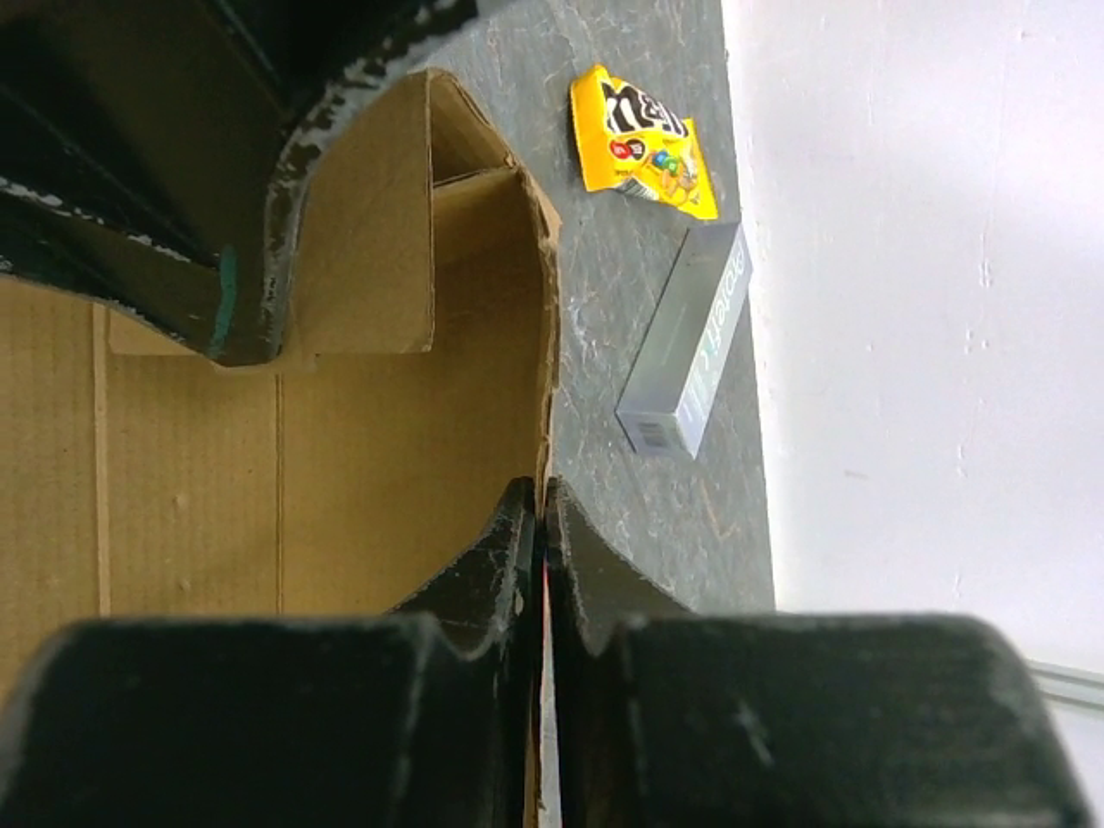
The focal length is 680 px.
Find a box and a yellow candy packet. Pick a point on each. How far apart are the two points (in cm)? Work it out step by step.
Box: pixel (664, 406), depth ≈ 37.8 cm
Yellow candy packet: pixel (639, 150), depth ≈ 33.3 cm
Difference across the image ≈ 12.7 cm
Depth difference = 37.8 - 33.3 = 4.5 cm
Straight-line distance = √(difference across the image² + depth difference²) = √(12.7² + 4.5²) = 13.5 cm
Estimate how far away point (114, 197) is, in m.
0.08
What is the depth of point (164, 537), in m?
0.17
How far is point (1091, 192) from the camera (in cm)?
47.2
